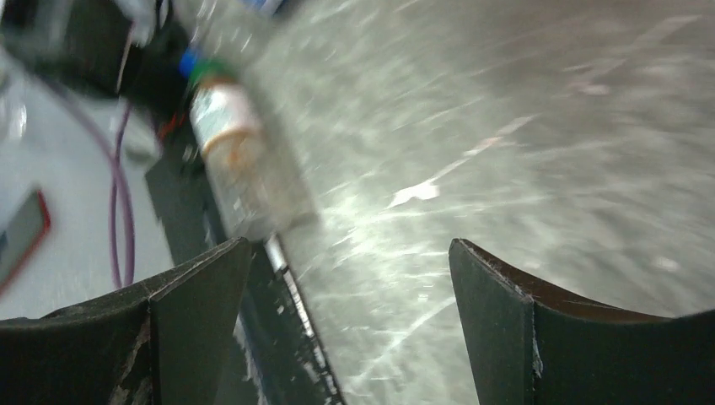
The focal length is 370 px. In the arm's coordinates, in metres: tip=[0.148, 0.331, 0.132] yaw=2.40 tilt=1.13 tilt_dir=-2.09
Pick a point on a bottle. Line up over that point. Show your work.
Bottle: at (224, 120)
Going straight down, the gripper lands at: (431, 261)
Error right in the picture ≈ -0.155 m
Error up in the picture ≈ 0.114 m
Picture right, in the arm's axes = (cos(yaw), sin(yaw)) = (cos(2.40), sin(2.40)) = (-0.737, 0.675)
Picture up, in the arm's axes = (-sin(yaw), cos(yaw)) = (-0.675, -0.737)
Move = error right × picture right + error up × picture up = -0.155 × (-0.737, 0.675) + 0.114 × (-0.675, -0.737) = (0.037, -0.189) m
Target = tip + move = (0.148, 0.331) + (0.037, -0.189) = (0.185, 0.142) m
Length of the move = √(0.037² + (-0.189)²) = 0.193 m
Lined up before the move (within 0.02 m)? 0.193 ≥ 0.02, so no
